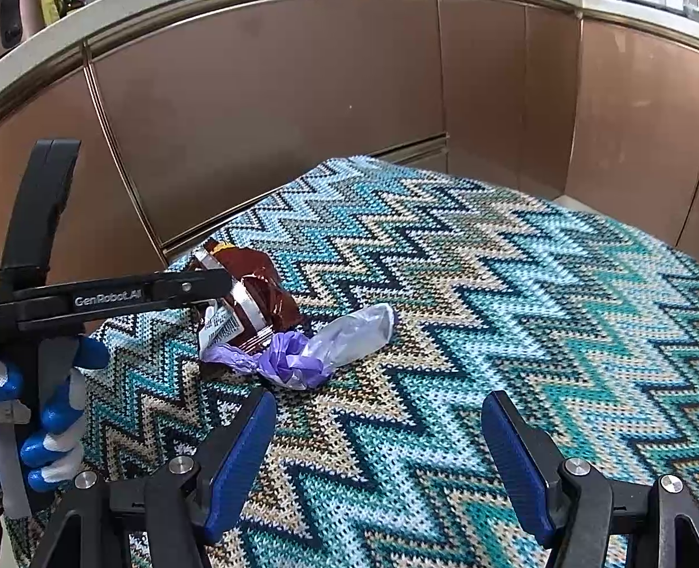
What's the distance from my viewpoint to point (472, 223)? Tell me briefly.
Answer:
Its depth is about 31.8 cm.
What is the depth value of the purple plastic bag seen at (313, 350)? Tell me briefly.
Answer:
Around 20.5 cm.
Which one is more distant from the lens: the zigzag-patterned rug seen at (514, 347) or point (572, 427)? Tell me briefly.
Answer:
I'd go with the zigzag-patterned rug seen at (514, 347).
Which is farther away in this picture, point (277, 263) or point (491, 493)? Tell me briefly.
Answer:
Point (277, 263) is deeper.
